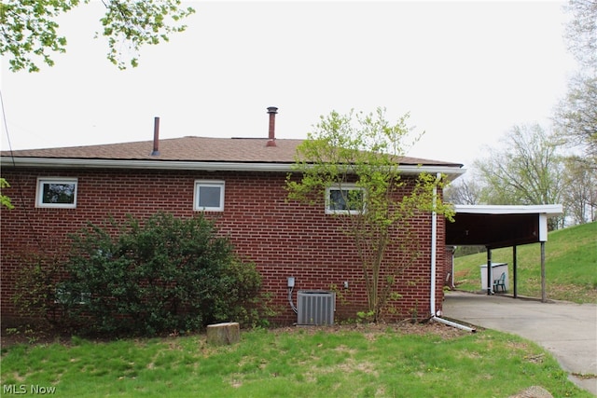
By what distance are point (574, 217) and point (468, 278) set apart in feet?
78.2

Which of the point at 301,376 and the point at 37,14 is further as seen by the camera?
the point at 37,14

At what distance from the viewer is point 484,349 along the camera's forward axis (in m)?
7.41

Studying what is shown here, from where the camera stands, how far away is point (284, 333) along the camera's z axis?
9.13m

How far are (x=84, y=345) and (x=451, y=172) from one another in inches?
292

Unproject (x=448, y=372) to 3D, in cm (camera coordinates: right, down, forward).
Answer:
(189, 219, 670)

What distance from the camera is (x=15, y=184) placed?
10883mm

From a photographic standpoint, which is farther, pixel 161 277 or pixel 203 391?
pixel 161 277

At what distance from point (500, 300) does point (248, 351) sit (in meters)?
11.8

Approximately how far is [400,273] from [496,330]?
218cm

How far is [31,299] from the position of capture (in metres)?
10.1

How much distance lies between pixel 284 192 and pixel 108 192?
3608 millimetres

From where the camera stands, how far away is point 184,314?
9539 mm

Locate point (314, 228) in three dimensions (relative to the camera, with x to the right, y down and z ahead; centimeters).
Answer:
(33, 60, 1066)

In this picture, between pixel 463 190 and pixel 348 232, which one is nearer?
pixel 348 232

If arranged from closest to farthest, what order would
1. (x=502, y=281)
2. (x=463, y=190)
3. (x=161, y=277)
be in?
(x=161, y=277)
(x=502, y=281)
(x=463, y=190)

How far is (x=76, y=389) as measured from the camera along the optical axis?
691 centimetres

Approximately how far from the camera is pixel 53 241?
10.7 m

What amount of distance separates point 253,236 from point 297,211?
1.02 meters

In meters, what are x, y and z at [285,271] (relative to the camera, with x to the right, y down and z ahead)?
(-0.25, 1.46, 10.63)

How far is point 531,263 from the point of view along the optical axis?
26125mm

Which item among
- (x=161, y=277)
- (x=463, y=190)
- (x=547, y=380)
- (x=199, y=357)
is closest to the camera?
(x=547, y=380)

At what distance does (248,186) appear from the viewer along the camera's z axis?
35.5 ft
